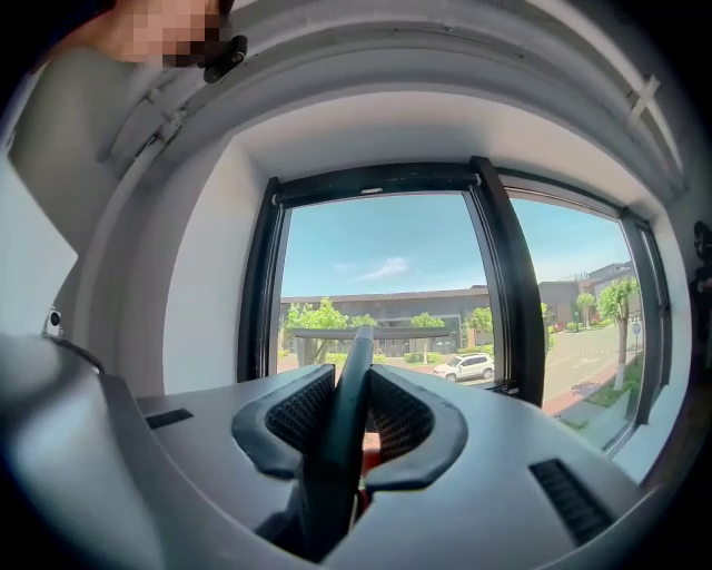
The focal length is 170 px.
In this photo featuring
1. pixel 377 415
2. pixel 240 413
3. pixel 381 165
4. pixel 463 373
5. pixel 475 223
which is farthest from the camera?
pixel 381 165

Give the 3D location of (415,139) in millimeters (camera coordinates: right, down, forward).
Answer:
(232, -532, 498)

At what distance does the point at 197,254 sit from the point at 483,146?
3.483 ft

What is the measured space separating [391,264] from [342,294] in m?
0.211

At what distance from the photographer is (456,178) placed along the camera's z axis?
51.4 cm

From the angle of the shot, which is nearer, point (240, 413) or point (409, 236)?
point (240, 413)

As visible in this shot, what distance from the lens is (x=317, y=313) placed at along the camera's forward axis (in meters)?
0.607

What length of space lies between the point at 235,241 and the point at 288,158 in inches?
15.83

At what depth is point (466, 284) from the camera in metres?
0.535

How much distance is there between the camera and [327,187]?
23.51 inches

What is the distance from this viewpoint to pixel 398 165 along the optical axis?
61.0 cm

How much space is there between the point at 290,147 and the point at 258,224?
13.02 inches

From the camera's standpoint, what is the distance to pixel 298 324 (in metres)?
0.608

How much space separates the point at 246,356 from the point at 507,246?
934mm

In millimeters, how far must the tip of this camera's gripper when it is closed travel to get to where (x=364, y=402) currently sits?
30

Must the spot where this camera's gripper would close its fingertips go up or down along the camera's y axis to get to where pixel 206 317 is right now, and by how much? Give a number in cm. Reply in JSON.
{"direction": "down", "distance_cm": 4.9}

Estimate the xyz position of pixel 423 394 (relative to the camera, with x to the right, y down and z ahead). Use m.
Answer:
(0.031, 0.049, 0.063)

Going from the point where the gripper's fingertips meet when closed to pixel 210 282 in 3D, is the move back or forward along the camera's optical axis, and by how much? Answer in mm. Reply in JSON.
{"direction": "forward", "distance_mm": 301}

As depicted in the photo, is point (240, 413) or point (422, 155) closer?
point (240, 413)

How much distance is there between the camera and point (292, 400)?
6.2cm

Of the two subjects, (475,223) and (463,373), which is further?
(475,223)

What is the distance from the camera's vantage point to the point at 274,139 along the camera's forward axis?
0.485 m

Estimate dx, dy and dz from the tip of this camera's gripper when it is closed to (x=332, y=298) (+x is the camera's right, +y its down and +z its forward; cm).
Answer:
(-7.2, 0.9, 50.6)

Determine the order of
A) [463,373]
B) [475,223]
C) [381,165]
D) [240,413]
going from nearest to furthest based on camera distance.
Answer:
1. [240,413]
2. [463,373]
3. [475,223]
4. [381,165]

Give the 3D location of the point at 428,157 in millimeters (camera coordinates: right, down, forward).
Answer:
(312, -516, 570)

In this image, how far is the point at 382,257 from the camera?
0.619 metres

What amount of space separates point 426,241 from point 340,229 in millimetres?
345
